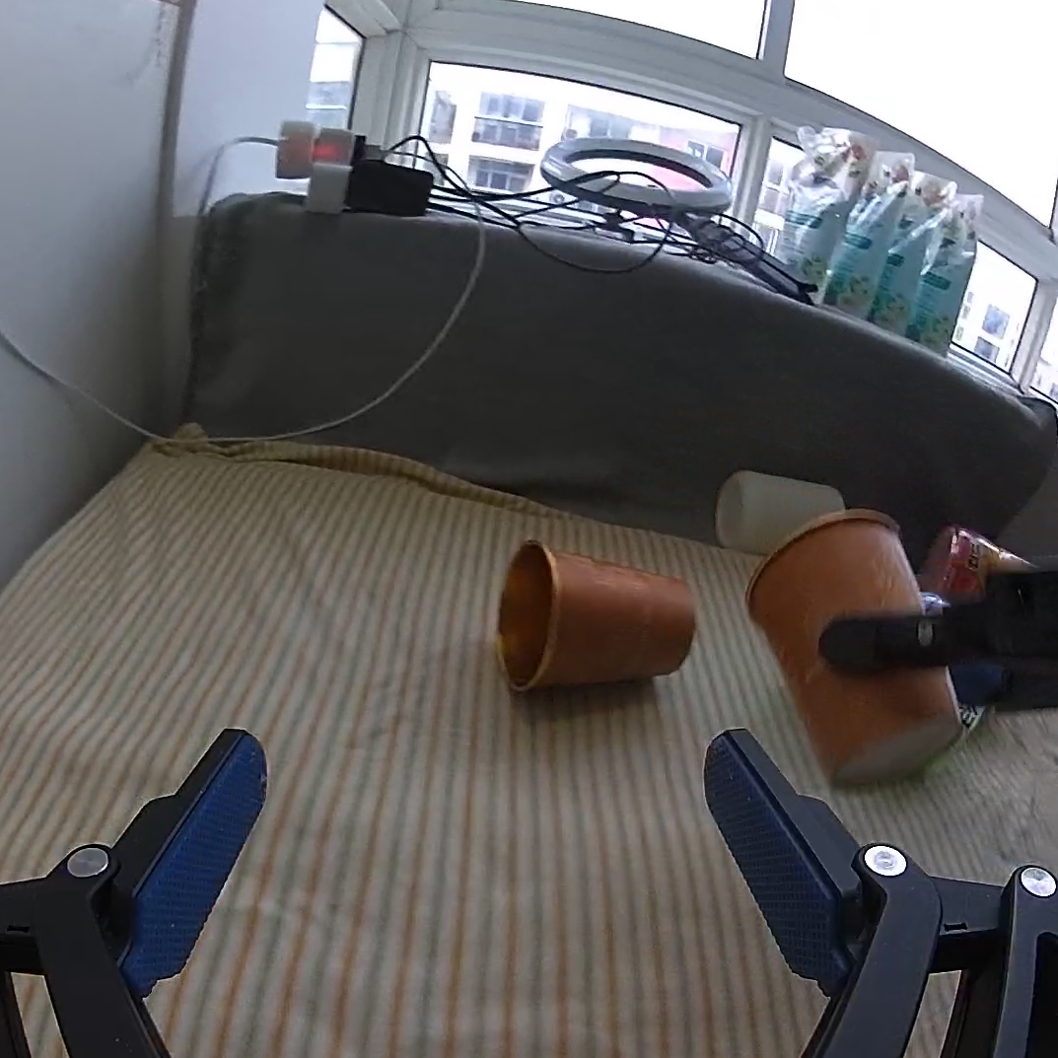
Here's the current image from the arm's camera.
Question: If a second camera were placed far out along the first camera's view direction, facing back at it, which object would it see as closer, the white cylinder at (761,512) or the copper-orange paper cup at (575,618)?
Answer: The white cylinder.

Question: If a crop box centered on the copper-orange paper cup were slid until it was centered on the white cylinder at (761,512), would it slide left or right?
Answer: Right.

Question: If the white cylinder at (761,512) slid into the copper-orange paper cup, which way would the copper-orange paper cup get knocked from the camera's view, right or left?
Answer: Left.

Question: If the gripper always grabs whichever remaining object is closest to the camera, would it grab the copper-orange paper cup earlier than the white cylinder at (761,512)?
Answer: Yes.

